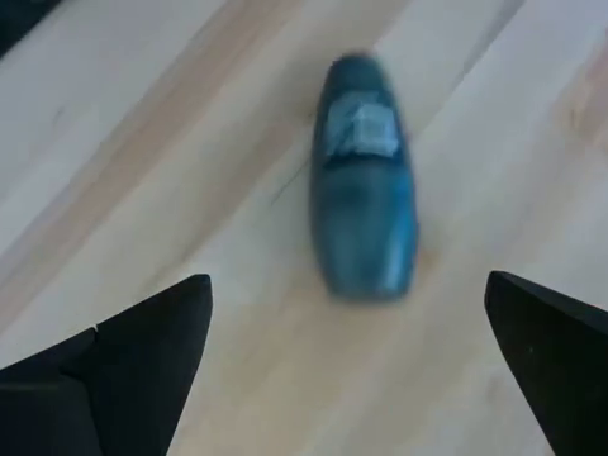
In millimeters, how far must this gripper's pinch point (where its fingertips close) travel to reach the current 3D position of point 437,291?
88

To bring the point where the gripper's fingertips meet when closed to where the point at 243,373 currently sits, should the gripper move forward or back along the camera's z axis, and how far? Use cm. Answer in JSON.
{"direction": "forward", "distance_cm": 6.7}

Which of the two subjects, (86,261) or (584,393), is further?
(86,261)

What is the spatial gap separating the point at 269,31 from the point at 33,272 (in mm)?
156

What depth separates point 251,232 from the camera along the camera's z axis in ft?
0.61

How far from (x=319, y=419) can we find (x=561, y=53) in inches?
8.47

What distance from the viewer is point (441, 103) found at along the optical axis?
0.20 meters

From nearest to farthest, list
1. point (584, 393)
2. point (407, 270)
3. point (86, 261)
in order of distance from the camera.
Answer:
point (584, 393), point (407, 270), point (86, 261)

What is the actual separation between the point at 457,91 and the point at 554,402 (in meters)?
0.16

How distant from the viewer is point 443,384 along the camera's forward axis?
177 mm

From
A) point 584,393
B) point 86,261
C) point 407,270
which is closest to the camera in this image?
point 584,393

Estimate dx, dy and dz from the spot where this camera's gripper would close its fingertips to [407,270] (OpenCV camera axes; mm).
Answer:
(24, -3, 43)

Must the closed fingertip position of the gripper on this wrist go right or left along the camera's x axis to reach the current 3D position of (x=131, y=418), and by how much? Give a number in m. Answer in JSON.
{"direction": "left", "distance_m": 0.044}

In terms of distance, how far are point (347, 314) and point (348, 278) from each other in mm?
40

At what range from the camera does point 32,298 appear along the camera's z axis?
7.10 inches

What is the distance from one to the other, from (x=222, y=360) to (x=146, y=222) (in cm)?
6.9

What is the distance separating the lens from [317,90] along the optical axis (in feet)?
0.65

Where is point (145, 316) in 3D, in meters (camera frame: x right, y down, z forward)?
(-0.031, 0.017, 0.081)

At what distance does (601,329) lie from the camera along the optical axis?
7.0 cm

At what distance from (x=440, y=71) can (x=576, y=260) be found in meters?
0.11

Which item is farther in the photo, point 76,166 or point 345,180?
point 76,166

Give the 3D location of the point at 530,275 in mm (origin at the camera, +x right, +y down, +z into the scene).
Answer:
(105, 22, 185)

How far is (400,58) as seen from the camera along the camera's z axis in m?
0.20

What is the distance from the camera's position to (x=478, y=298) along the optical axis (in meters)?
0.18

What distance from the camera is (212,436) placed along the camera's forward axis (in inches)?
6.74

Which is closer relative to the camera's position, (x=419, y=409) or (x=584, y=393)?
(x=584, y=393)

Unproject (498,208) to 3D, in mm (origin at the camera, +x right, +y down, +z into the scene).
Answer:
(92, -9, 191)
